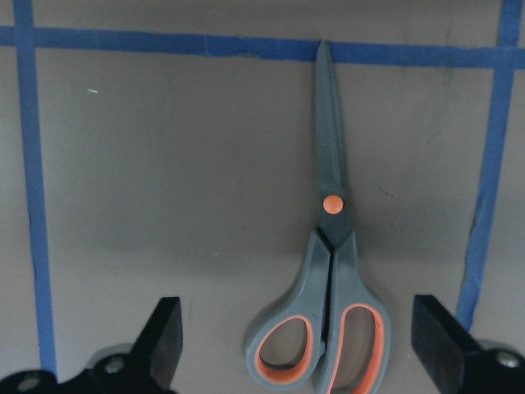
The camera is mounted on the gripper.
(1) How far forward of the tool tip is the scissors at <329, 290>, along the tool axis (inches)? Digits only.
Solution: 1.8
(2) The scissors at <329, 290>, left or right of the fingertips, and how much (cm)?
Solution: 2.3 to the right
